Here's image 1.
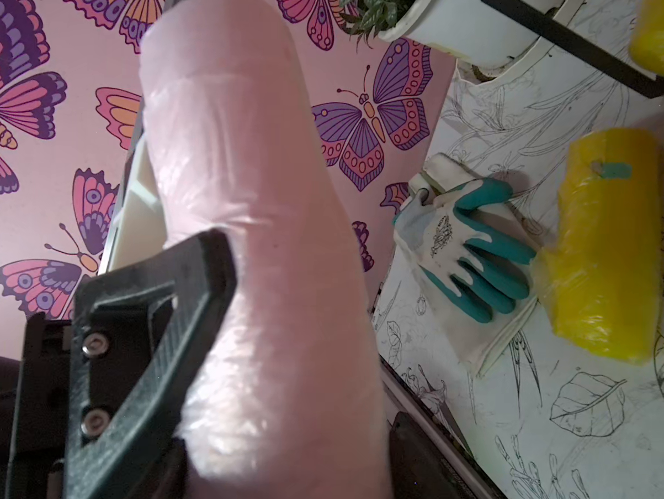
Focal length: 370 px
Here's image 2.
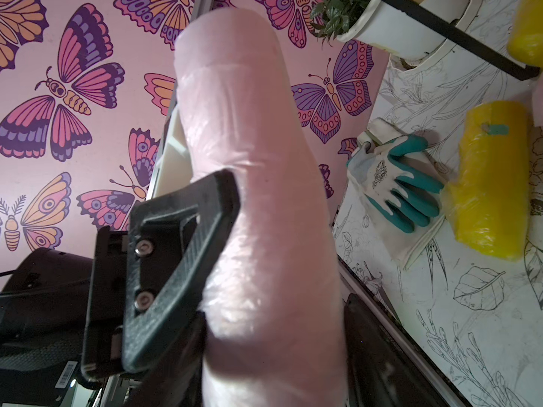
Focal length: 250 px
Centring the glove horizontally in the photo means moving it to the left.
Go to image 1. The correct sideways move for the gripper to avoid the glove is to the left.
